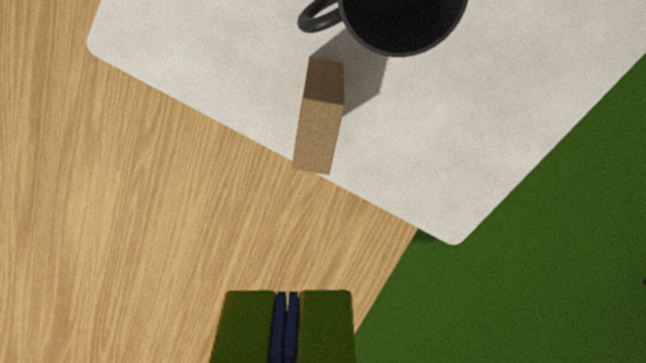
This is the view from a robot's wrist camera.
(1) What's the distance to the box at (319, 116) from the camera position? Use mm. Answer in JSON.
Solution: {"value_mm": 393}
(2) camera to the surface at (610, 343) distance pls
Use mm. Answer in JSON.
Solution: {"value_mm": 1691}
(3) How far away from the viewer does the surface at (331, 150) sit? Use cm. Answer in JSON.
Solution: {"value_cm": 40.9}
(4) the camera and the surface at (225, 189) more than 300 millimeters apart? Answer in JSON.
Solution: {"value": true}
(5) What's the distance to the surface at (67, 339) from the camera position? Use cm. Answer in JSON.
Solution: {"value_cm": 67.6}
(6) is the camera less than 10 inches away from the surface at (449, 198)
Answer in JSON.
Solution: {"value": false}
